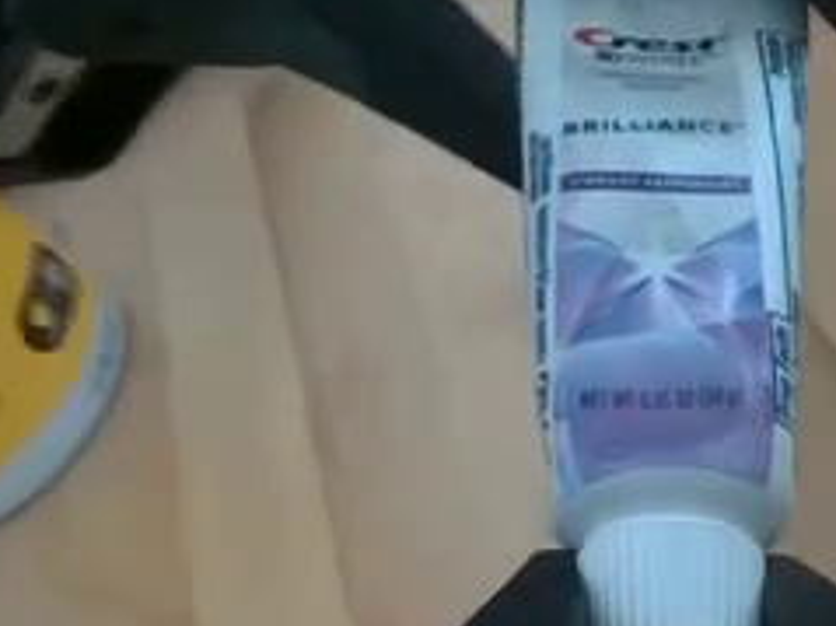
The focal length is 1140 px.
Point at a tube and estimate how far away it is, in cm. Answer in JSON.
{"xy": [666, 22], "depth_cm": 12.7}
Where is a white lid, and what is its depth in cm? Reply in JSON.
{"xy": [673, 564], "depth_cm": 9.2}
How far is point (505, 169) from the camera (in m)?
0.146
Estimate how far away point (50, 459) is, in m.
0.361
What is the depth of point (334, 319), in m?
0.351
